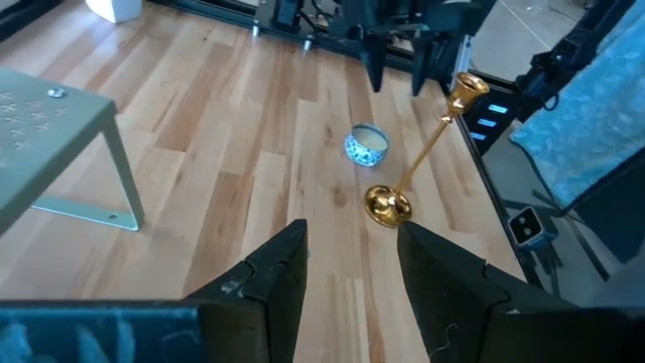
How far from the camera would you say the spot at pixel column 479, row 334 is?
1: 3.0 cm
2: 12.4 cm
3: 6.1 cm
3
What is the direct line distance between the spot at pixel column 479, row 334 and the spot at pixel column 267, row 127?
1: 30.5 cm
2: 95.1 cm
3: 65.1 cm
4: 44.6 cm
4
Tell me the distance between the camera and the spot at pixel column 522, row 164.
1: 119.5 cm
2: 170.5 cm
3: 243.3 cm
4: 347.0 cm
3
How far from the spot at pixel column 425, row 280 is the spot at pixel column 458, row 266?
1.4 cm
